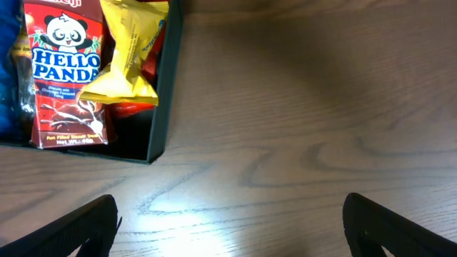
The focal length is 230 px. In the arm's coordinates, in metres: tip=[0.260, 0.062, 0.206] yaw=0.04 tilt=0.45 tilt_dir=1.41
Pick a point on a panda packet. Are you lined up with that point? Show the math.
Panda packet: pixel (64, 21)
Going straight down, the gripper lands at: (210, 156)
Gap right in the picture ≈ -0.134 m
Gap up in the picture ≈ 0.128 m
Picture right, in the arm's axes = (cos(yaw), sin(yaw)) = (cos(0.04), sin(0.04)) = (0.999, 0.040)
Picture up, in the arm's axes = (-sin(yaw), cos(yaw)) = (-0.040, 0.999)
Move = gap right · picture right + gap up · picture up = -0.134 · (0.999, 0.040) + 0.128 · (-0.040, 0.999) = (-0.139, 0.123) m
New position = tip + move = (0.260, 0.062) + (-0.139, 0.123) = (0.121, 0.185) m
Length of the move = √((-0.139)² + 0.123²) = 0.186 m
Lined up (within 0.02 m)? 0.186 ≥ 0.02, so no
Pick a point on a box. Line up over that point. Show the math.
Box: pixel (138, 147)
Going straight down, the gripper lands at: (210, 156)
Gap right in the picture ≈ -0.095 m
Gap up in the picture ≈ 0.012 m
Picture right, in the arm's axes = (cos(yaw), sin(yaw)) = (cos(0.04), sin(0.04)) = (0.999, 0.040)
Picture up, in the arm's axes = (-sin(yaw), cos(yaw)) = (-0.040, 0.999)
Move = gap right · picture right + gap up · picture up = -0.095 · (0.999, 0.040) + 0.012 · (-0.040, 0.999) = (-0.095, 0.008) m
New position = tip + move = (0.260, 0.062) + (-0.095, 0.008) = (0.165, 0.070) m
Length of the move = √((-0.095)² + 0.008²) = 0.095 m
Already lined up (within 0.02 m)? 0.095 ≥ 0.02, so no
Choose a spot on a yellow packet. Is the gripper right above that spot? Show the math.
Yellow packet: pixel (136, 18)
Going straight down, the gripper lands at: (210, 156)
Gap right in the picture ≈ -0.073 m
Gap up in the picture ≈ 0.136 m
Picture right, in the arm's axes = (cos(yaw), sin(yaw)) = (cos(0.04), sin(0.04)) = (0.999, 0.040)
Picture up, in the arm's axes = (-sin(yaw), cos(yaw)) = (-0.040, 0.999)
Move = gap right · picture right + gap up · picture up = -0.073 · (0.999, 0.040) + 0.136 · (-0.040, 0.999) = (-0.078, 0.133) m
New position = tip + move = (0.260, 0.062) + (-0.078, 0.133) = (0.182, 0.195) m
Length of the move = √((-0.078)² + 0.133²) = 0.154 m
Lined up (within 0.02 m)? 0.154 ≥ 0.02, so no
